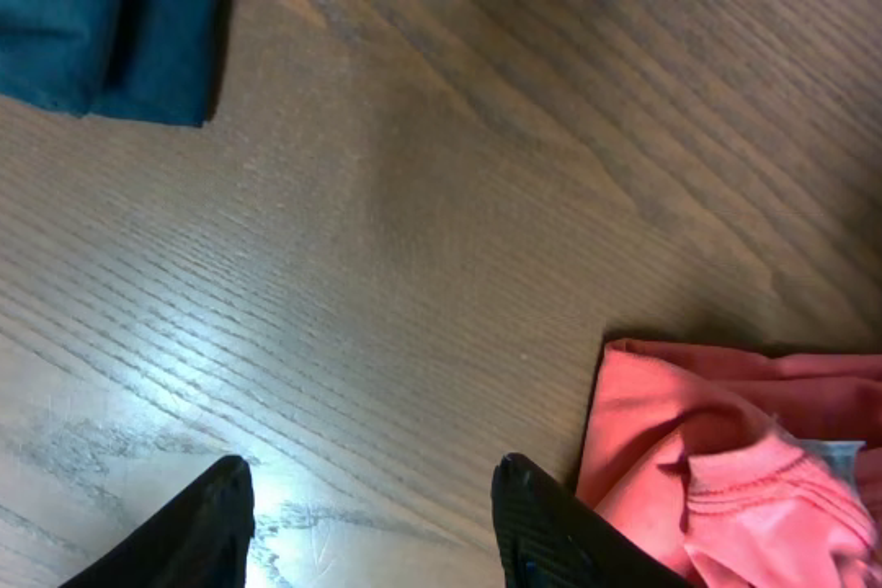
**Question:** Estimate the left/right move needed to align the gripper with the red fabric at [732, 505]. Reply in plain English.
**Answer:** My estimate is 13.7 centimeters to the right.

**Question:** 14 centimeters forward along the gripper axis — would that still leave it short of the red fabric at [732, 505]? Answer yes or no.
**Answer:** No.

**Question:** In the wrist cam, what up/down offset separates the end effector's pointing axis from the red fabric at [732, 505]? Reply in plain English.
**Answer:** 8.8 centimeters down relative to the gripper axis.

